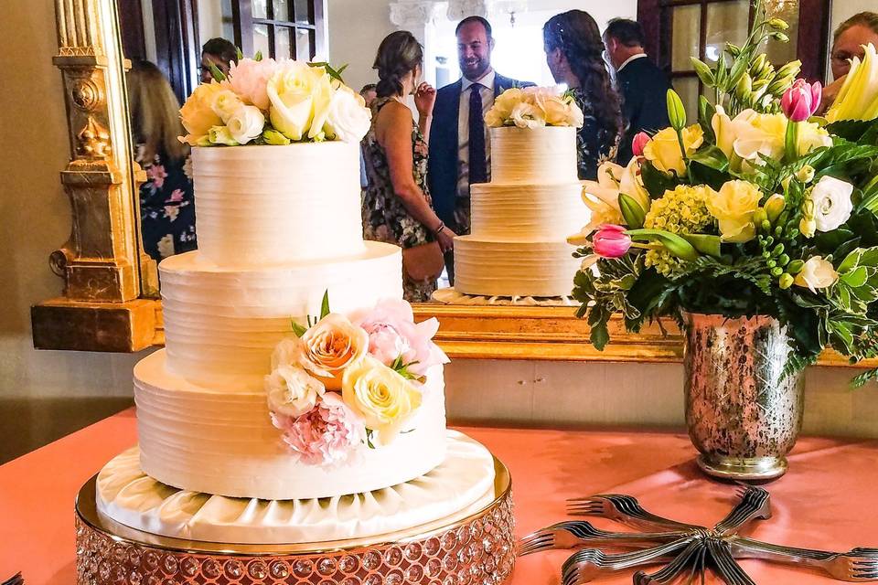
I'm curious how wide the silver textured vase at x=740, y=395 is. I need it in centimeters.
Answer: 13.3 centimeters
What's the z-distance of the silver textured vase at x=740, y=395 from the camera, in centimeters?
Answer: 142.0 centimeters
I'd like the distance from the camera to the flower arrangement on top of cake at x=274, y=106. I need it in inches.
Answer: 46.3 inches
